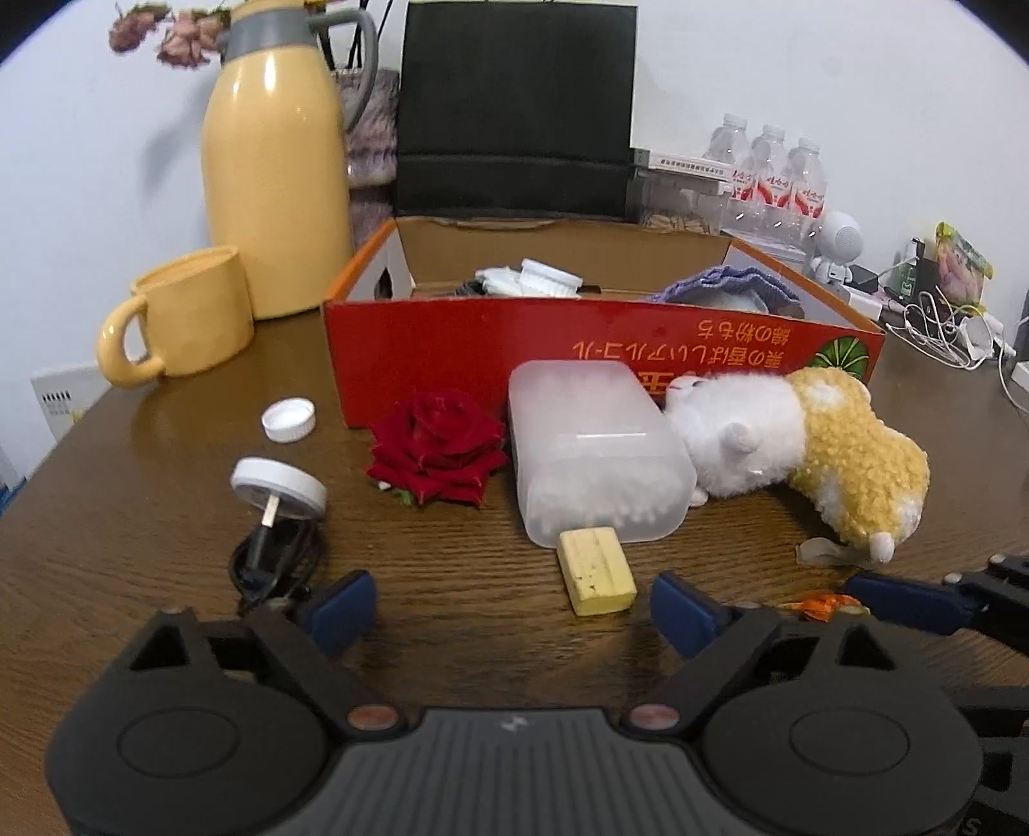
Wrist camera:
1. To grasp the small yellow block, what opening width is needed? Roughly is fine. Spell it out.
Two centimetres.
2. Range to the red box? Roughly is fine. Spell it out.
Twenty-one centimetres.
